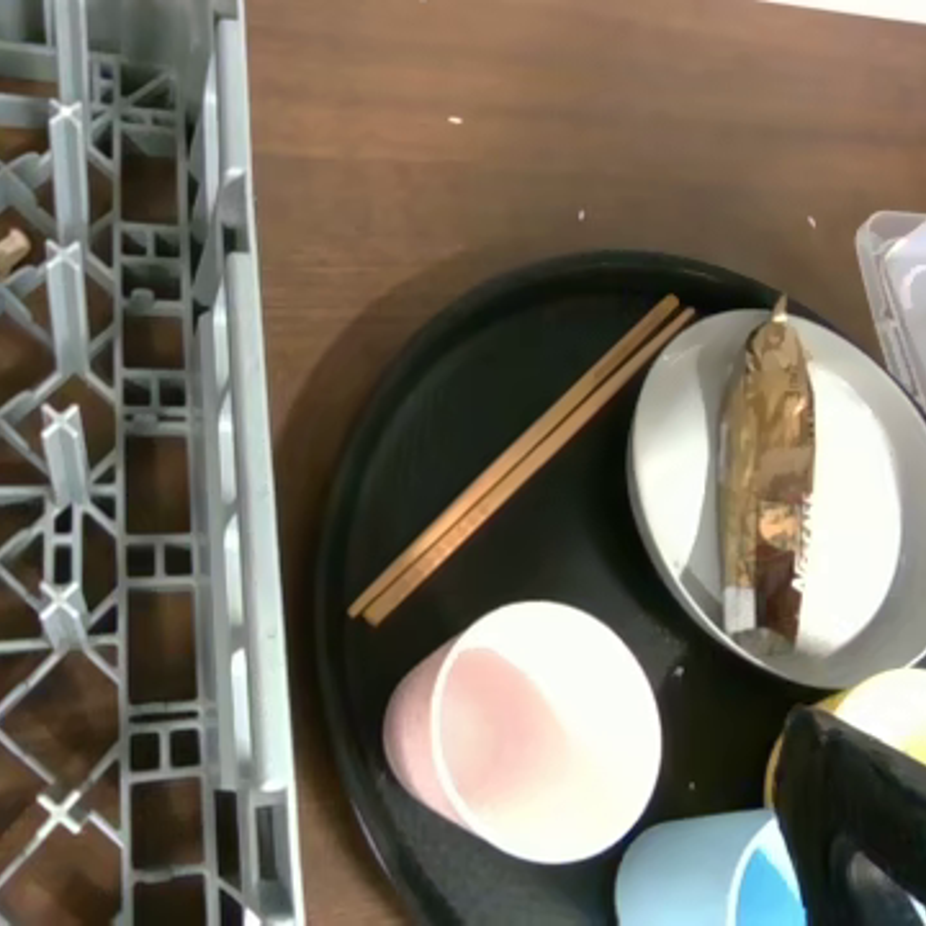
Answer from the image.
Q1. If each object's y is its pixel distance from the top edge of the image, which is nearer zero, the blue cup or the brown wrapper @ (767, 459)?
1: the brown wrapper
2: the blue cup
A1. 1: the brown wrapper

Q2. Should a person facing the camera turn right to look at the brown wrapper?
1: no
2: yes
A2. 1: no

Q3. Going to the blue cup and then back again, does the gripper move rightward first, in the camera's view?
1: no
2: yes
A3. 2: yes

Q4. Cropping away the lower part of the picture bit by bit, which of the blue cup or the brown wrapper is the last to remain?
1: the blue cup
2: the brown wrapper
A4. 2: the brown wrapper

